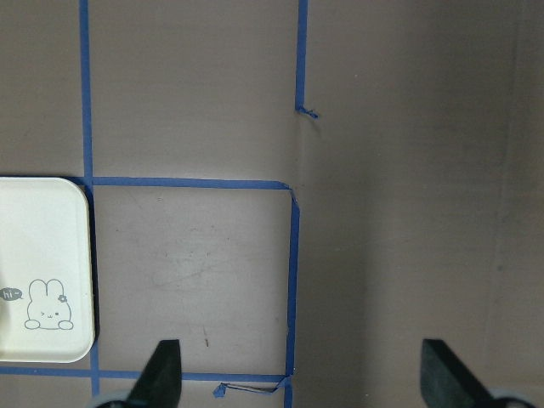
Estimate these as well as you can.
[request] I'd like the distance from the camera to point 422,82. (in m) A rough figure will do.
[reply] It's 0.44 metres away.
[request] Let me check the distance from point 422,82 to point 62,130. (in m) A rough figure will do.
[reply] Approximately 0.41 metres.
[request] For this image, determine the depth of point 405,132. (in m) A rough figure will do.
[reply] I'd estimate 0.45 metres.
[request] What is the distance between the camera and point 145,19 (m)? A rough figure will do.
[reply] Point 145,19 sits about 0.43 metres away.
